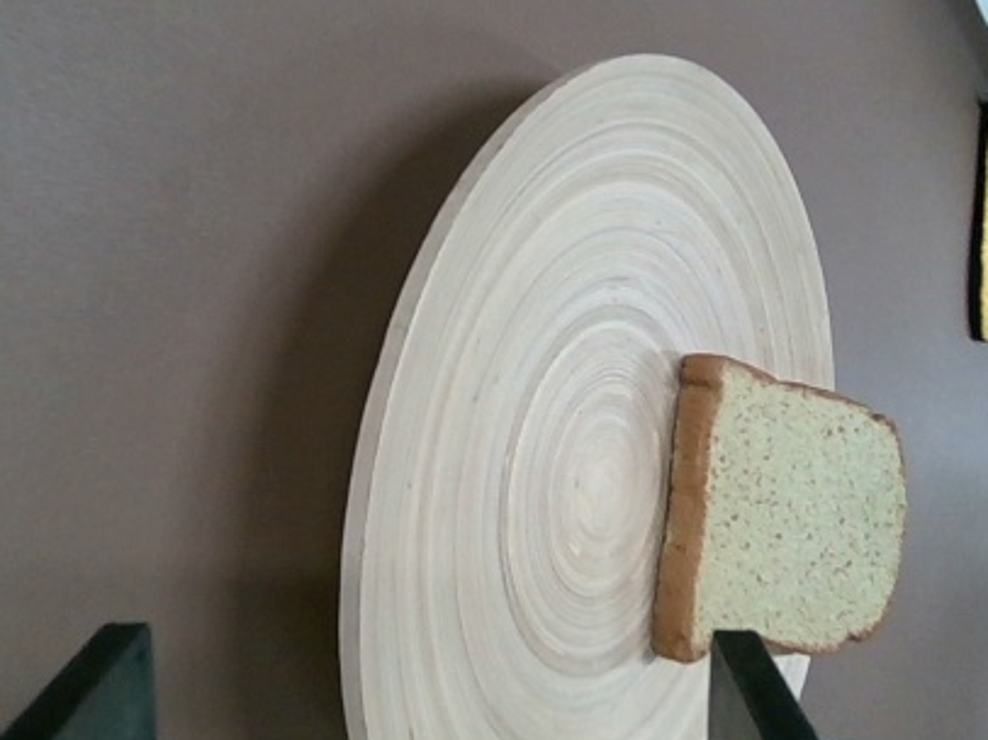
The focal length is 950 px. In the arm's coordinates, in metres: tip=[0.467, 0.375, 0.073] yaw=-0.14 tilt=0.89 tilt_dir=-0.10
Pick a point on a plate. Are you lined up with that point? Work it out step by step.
Plate: pixel (560, 478)
Spot straight below the gripper: (180, 557)
Error right in the image ≈ 0.139 m
Error up in the image ≈ -0.010 m, ignoring height (the point only appears above the landing spot because of the viewpoint)
Image right, in the arm's axes = (cos(yaw), sin(yaw)) = (cos(-0.14), sin(-0.14)) = (0.990, -0.140)
Image up, in the arm's axes = (-sin(yaw), cos(yaw)) = (0.140, 0.990)
Move = error right · image right + error up · image up = 0.139 · (0.990, -0.140) + (-0.010) · (0.140, 0.990) = (0.136, -0.029) m
New position = tip + move = (0.467, 0.375) + (0.136, -0.029) = (0.603, 0.346) m
Length of the move = √(0.136² + (-0.029)²) = 0.139 m
Lined up (within 0.02 m)? 0.139 ≥ 0.02, so no
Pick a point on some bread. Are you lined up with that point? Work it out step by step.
Bread: pixel (792, 512)
Spot straight below the gripper: (180, 557)
Error right in the image ≈ 0.255 m
Error up in the image ≈ -0.044 m, ignoring height (the point only appears above the landing spot because of the viewpoint)
Image right, in the arm's axes = (cos(yaw), sin(yaw)) = (cos(-0.14), sin(-0.14)) = (0.990, -0.140)
Image up, in the arm's axes = (-sin(yaw), cos(yaw)) = (0.140, 0.990)
Move = error right · image right + error up · image up = 0.255 · (0.990, -0.140) + (-0.044) · (0.140, 0.990) = (0.246, -0.079) m
New position = tip + move = (0.467, 0.375) + (0.246, -0.079) = (0.713, 0.296) m
Length of the move = √(0.246² + (-0.079)²) = 0.258 m
Lined up (within 0.02 m)? 0.258 ≥ 0.02, so no
